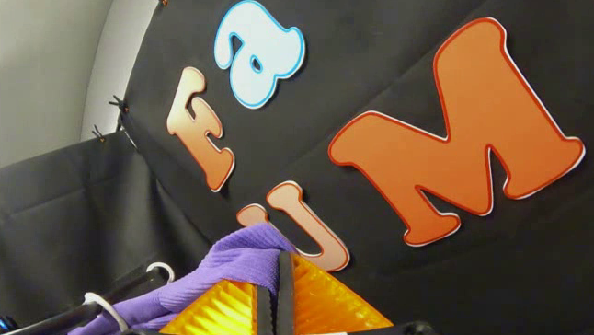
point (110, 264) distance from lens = 37.2 inches
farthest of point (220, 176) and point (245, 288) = point (220, 176)
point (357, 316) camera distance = 3.5 inches
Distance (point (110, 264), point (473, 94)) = 50.1 inches
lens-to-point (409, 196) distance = 20.0 inches
